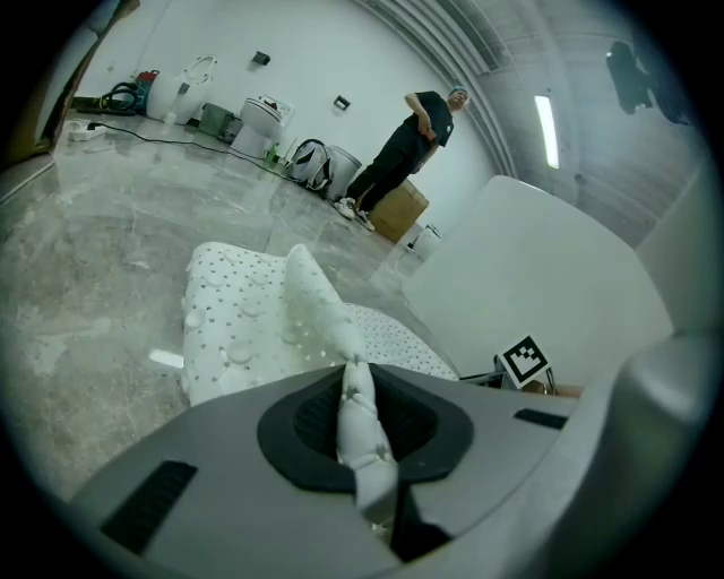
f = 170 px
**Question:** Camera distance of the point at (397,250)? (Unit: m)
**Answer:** ~1.574 metres

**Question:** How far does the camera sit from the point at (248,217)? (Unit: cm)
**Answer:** ~36.1 centimetres

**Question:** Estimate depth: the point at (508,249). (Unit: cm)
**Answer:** ~38.8 centimetres

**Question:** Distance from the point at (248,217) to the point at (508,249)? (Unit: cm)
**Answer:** ~69.8 centimetres

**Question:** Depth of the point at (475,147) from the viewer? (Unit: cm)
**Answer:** ~221.8 centimetres

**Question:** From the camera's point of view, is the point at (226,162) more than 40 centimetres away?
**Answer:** yes

